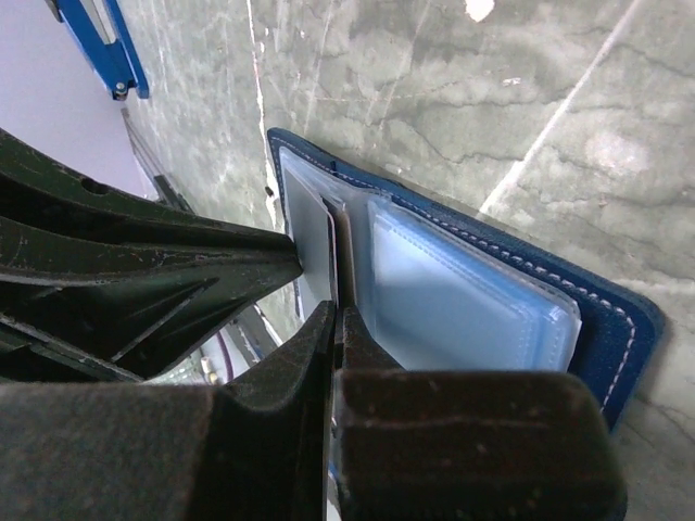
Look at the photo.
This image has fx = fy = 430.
Between the surface at (425, 249) and the surface at (307, 39), which is further from where the shot was taken?
the surface at (307, 39)

Between the surface at (593, 288) and the surface at (37, 154), which is further from where the shot was taken?
the surface at (37, 154)

Between the surface at (212, 61) and the surface at (197, 170), which is further from where the shot was taken?
the surface at (197, 170)

How much distance separates the camera from the surface at (375, 245)?
132 millimeters

Distance between the surface at (425, 249) and the surface at (375, 245) please
23 millimeters

Q: distance between the surface at (37, 154) and the surface at (593, 288)?
172 millimeters

